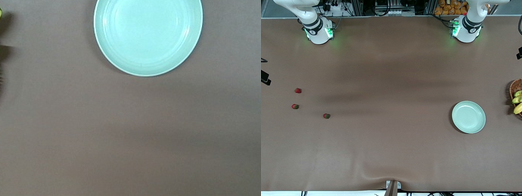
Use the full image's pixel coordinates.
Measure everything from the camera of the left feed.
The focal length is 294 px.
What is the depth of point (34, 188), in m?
0.67
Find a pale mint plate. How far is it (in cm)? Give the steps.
Position in the image: (148, 18)
Endpoints: (93, 19), (203, 19)
Apparent size = 203 - 93 = 110 px
Actual size: about 20.0 cm
Depth = focal length * actual size / apparent size = 294 * 20.0 / 110 = 53.5 cm
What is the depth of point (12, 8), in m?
0.55
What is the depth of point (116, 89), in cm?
59.6
